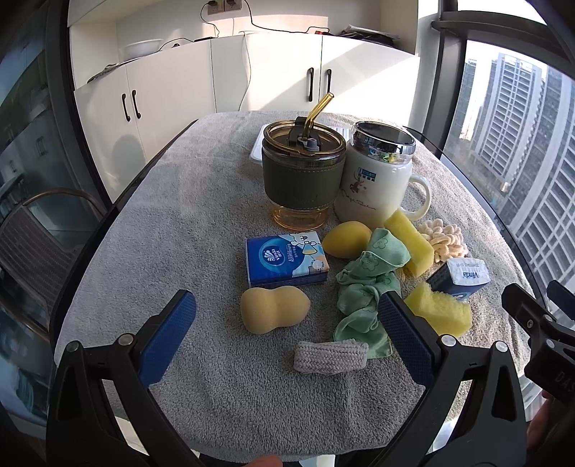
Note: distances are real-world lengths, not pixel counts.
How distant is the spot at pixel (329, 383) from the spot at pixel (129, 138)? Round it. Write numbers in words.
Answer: one hundred ten centimetres
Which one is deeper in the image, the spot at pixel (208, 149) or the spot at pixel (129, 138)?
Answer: the spot at pixel (129, 138)
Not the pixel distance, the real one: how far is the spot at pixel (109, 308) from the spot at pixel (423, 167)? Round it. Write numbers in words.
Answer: fifty-nine centimetres
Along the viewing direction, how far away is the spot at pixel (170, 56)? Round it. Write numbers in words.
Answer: fifty-four centimetres
